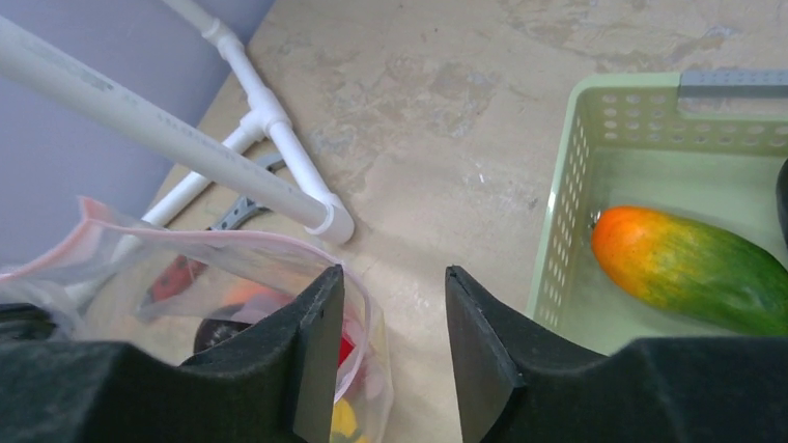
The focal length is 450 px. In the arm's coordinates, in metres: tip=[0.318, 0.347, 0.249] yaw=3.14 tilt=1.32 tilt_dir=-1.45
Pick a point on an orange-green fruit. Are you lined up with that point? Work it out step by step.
Orange-green fruit: at (683, 264)
Going straight down, the gripper lands at: (531, 366)
Error right in the picture ≈ 0.107 m
Error up in the picture ≈ 0.044 m
Picture right, in the arm's axes = (cos(yaw), sin(yaw)) = (cos(3.14), sin(3.14)) = (-1.000, 0.002)
Picture up, in the arm's axes = (-sin(yaw), cos(yaw)) = (-0.002, -1.000)
Move = error right × picture right + error up × picture up = 0.107 × (-1.000, 0.002) + 0.044 × (-0.002, -1.000) = (-0.107, -0.044) m
Goal = tip + move = (0.318, 0.347) + (-0.107, -0.044) = (0.211, 0.303) m
Length of the move = √((-0.107)² + (-0.044)²) = 0.116 m
Lined up (within 0.02 m)? 0.116 ≥ 0.02, so no
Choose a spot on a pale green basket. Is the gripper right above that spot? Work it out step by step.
Pale green basket: at (652, 155)
Going straight down, the gripper lands at: (531, 366)
Error right in the picture ≈ 0.116 m
Error up in the picture ≈ 0.148 m
Picture right, in the arm's axes = (cos(yaw), sin(yaw)) = (cos(3.14), sin(3.14)) = (-1.000, 0.002)
Picture up, in the arm's axes = (-sin(yaw), cos(yaw)) = (-0.002, -1.000)
Move = error right × picture right + error up × picture up = 0.116 × (-1.000, 0.002) + 0.148 × (-0.002, -1.000) = (-0.116, -0.148) m
Goal = tip + move = (0.318, 0.347) + (-0.116, -0.148) = (0.202, 0.199) m
Length of the move = √((-0.116)² + (-0.148)²) = 0.188 m
Lined up (within 0.02 m)? 0.188 ≥ 0.02, so no
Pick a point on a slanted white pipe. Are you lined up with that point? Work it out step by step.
Slanted white pipe: at (335, 230)
Going straight down, the gripper lands at: (531, 366)
Error right in the picture ≈ -0.152 m
Error up in the picture ≈ 0.121 m
Picture right, in the arm's axes = (cos(yaw), sin(yaw)) = (cos(3.14), sin(3.14)) = (-1.000, 0.002)
Picture up, in the arm's axes = (-sin(yaw), cos(yaw)) = (-0.002, -1.000)
Move = error right × picture right + error up × picture up = -0.152 × (-1.000, 0.002) + 0.121 × (-0.002, -1.000) = (0.152, -0.121) m
Goal = tip + move = (0.318, 0.347) + (0.152, -0.121) = (0.470, 0.226) m
Length of the move = √(0.152² + (-0.121)²) = 0.194 m
Lined up (within 0.02 m)? 0.194 ≥ 0.02, so no
